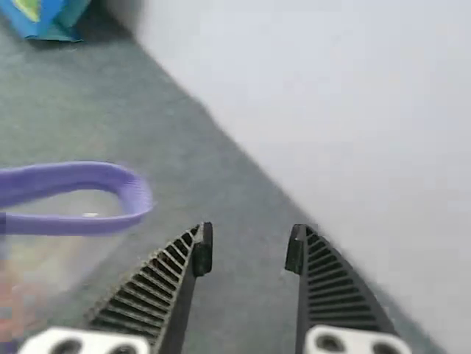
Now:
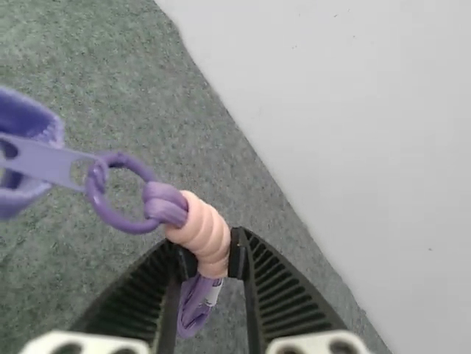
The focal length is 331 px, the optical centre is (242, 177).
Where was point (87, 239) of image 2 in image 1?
hidden
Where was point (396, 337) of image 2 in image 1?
out of view
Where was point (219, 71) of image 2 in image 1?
[245, 135]
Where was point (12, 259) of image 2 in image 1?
hidden
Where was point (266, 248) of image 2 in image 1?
on the gripper
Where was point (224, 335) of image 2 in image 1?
out of view
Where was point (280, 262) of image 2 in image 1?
on the gripper
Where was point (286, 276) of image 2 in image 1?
on the gripper
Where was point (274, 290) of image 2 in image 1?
on the gripper
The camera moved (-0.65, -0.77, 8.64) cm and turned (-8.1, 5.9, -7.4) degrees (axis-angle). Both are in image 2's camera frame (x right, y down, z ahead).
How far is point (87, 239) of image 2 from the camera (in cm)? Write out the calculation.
Match in image 1: hidden, so can't triangulate
Depth ≈ 28.7 cm
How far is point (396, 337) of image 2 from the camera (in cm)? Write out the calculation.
Match in image 1: out of view, so can't triangulate
Depth ≈ 47.2 cm
